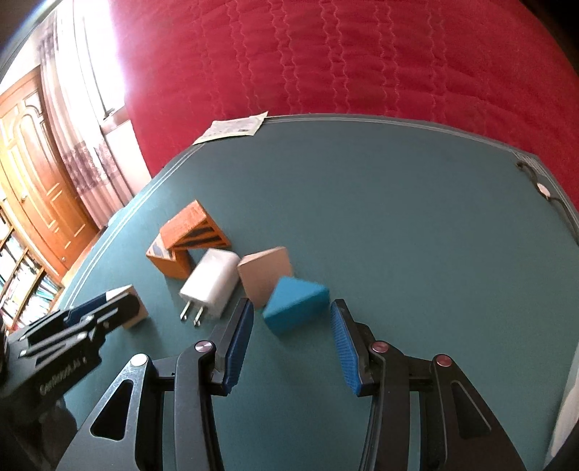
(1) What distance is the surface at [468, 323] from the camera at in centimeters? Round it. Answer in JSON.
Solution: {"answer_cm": 11}
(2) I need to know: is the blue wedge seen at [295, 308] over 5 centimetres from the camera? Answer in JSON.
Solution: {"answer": true}
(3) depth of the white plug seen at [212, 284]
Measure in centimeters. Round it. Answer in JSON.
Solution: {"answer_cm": 14}
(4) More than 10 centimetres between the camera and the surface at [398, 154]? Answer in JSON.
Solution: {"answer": true}
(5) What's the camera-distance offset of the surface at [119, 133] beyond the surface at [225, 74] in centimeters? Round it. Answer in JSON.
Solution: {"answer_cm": 70}
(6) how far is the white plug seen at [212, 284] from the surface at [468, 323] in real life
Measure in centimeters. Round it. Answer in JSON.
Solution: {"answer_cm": 18}
